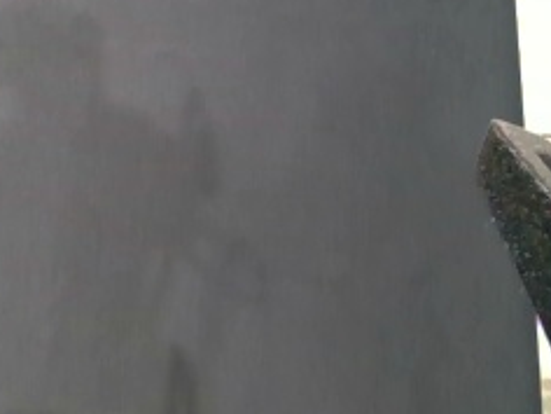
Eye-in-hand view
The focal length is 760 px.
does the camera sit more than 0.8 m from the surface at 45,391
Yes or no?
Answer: No
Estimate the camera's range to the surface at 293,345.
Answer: Around 0.369 m
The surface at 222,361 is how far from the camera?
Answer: Around 0.354 m
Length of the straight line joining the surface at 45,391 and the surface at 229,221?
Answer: Around 0.117 m
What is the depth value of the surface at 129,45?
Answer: Around 0.365 m
